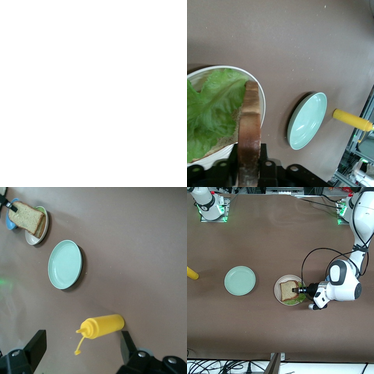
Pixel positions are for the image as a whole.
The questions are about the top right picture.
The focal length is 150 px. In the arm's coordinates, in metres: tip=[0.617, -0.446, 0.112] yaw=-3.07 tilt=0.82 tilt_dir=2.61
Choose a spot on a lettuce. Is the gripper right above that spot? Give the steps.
Lettuce: at (191, 120)
Going straight down, the gripper lands at: (218, 121)
Gap right in the picture ~ -0.030 m
Gap up in the picture ~ 0.011 m
Picture right, in the arm's axes = (cos(yaw), sin(yaw)) = (cos(-3.07), sin(-3.07)) = (-0.997, -0.072)
Picture up, in the arm's axes = (-sin(yaw), cos(yaw)) = (0.072, -0.997)
Move = gap right * picture right + gap up * picture up = -0.030 * (-0.997, -0.072) + 0.011 * (0.072, -0.997) = (0.031, -0.009) m
Target = tip + move = (0.617, -0.446) + (0.031, -0.009) = (0.648, -0.455) m
Length of the move = sqrt(0.031**2 + (-0.009)**2) = 0.032 m
Lined up (within 0.02 m)? 0.032 >= 0.02, so no
